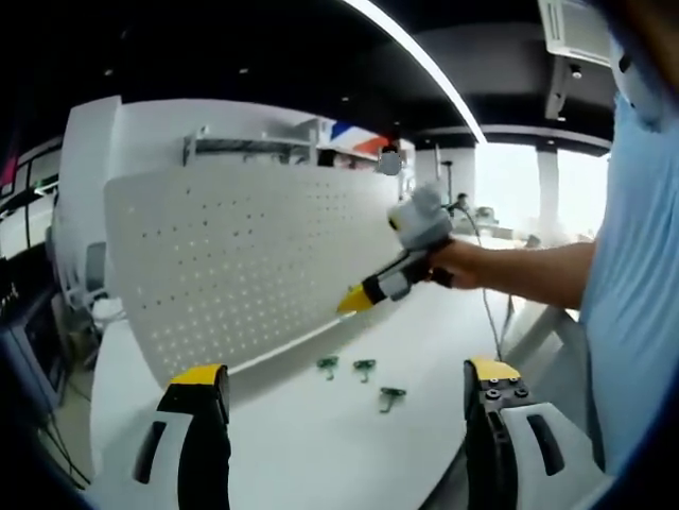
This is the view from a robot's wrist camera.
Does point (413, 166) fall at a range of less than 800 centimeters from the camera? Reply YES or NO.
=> YES.
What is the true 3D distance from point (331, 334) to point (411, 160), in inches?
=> Roughly 206.0 inches.
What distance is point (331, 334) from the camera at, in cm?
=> About 51.1 centimeters.
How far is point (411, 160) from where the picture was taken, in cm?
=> Close to 480.7 centimeters.
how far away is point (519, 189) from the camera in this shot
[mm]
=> Around 3955 millimeters.
